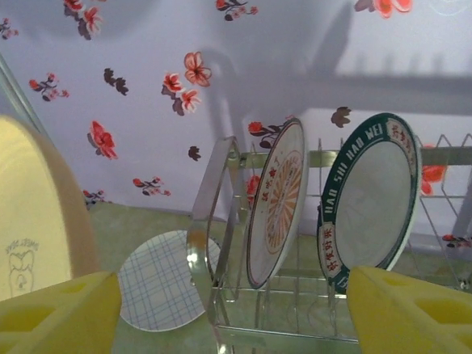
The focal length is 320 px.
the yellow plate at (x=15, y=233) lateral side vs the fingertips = left
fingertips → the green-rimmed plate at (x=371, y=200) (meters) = 0.27
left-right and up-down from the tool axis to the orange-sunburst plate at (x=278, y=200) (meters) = right by 0.06 / down by 0.12
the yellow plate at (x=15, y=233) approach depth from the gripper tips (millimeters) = 98
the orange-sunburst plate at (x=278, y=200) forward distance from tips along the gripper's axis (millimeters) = 235
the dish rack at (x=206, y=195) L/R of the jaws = left
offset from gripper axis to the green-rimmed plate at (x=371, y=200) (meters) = right by 0.14 / down by 0.10
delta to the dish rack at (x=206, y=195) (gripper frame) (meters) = left by 0.02 / down by 0.09 / forward by 0.21
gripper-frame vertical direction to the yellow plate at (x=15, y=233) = down
